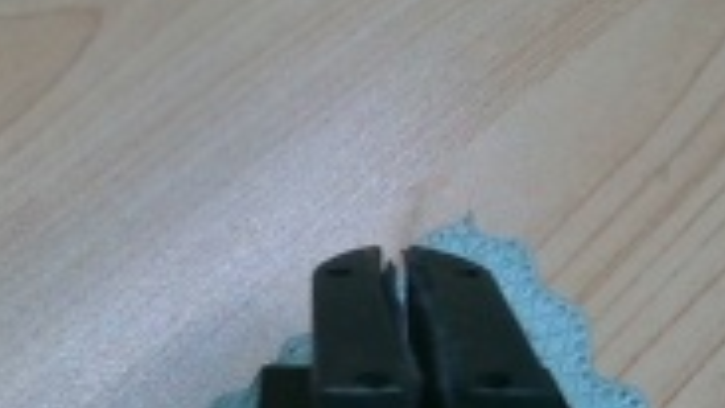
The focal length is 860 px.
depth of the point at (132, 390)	119mm
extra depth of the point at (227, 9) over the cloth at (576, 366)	25mm
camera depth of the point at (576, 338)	133mm
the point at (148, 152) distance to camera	139mm
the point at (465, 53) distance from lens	159mm
